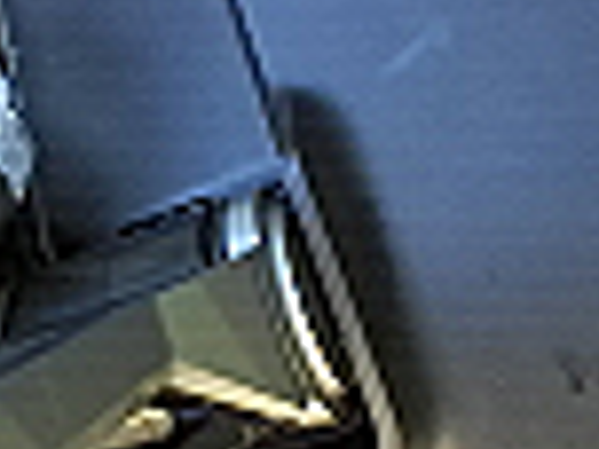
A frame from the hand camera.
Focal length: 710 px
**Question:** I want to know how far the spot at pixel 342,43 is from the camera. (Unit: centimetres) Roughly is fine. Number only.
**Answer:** 39

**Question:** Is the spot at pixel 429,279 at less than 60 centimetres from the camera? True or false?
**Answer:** True.

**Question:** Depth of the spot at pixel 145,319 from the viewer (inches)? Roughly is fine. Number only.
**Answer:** 10

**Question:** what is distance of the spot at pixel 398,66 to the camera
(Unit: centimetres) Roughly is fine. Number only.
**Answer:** 39

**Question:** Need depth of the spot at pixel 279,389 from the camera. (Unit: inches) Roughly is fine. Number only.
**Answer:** 12

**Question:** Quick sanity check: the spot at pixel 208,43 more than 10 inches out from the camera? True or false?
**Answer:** True.

